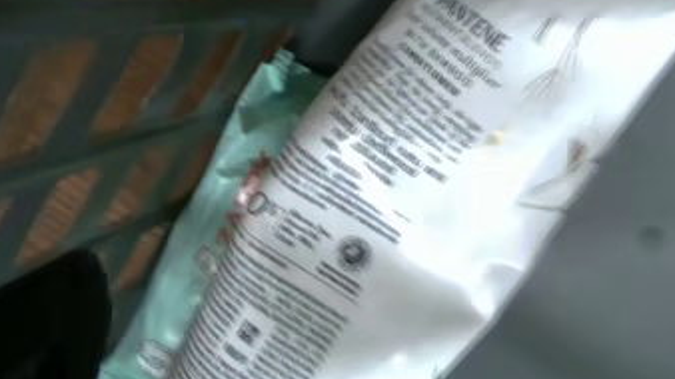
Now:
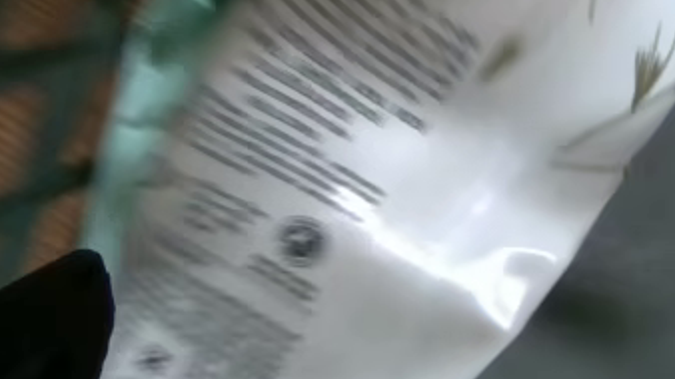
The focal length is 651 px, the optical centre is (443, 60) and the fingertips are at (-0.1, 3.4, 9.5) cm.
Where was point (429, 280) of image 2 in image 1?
[436, 281]
